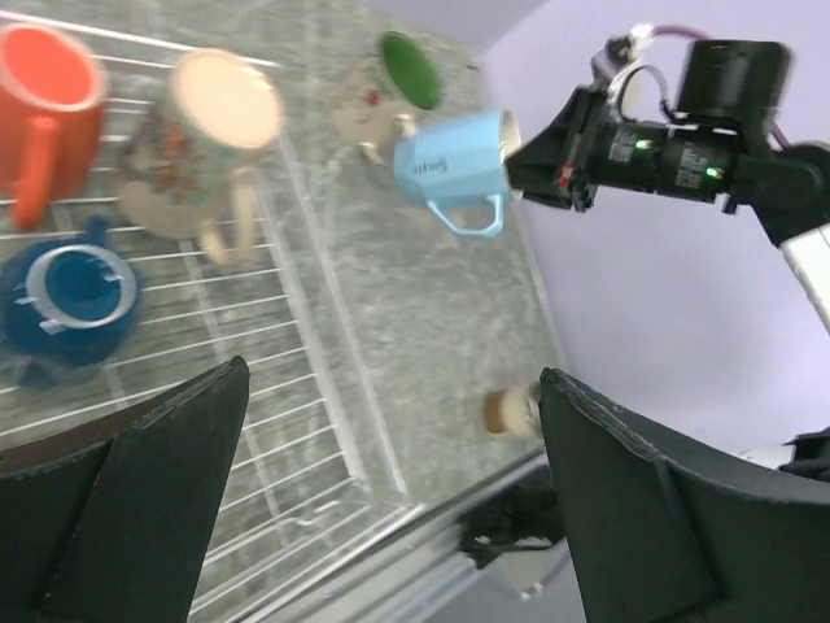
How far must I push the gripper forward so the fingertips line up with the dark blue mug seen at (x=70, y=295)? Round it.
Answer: The dark blue mug seen at (x=70, y=295): 4in.
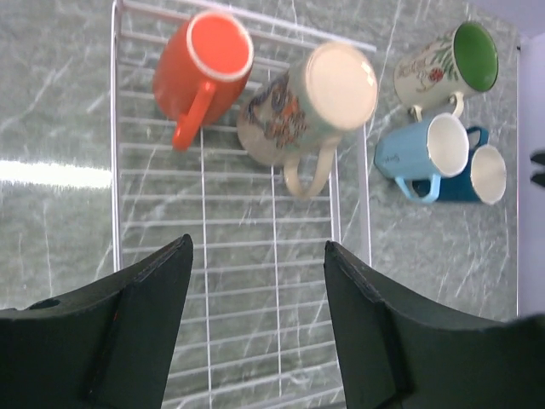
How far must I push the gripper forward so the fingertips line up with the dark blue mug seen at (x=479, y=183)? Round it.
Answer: The dark blue mug seen at (x=479, y=183): 10in.
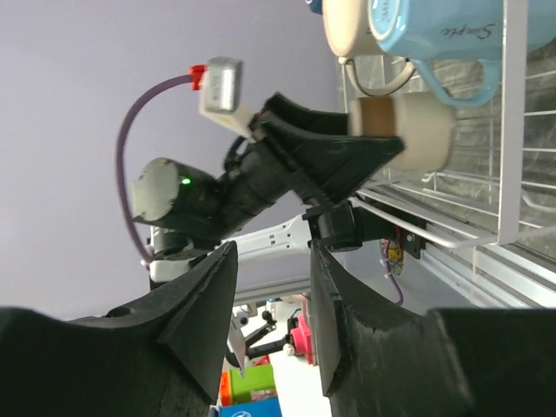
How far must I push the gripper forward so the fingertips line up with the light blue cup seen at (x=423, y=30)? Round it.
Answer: The light blue cup seen at (x=423, y=30): 5in.
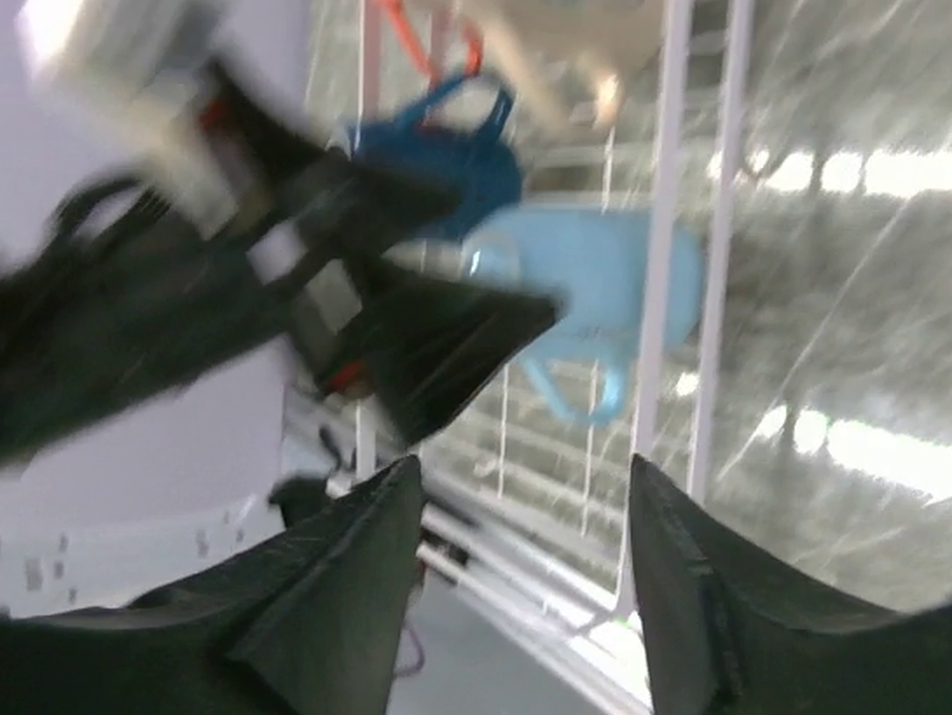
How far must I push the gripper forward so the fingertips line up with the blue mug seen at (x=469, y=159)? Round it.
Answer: The blue mug seen at (x=469, y=159): 12in.
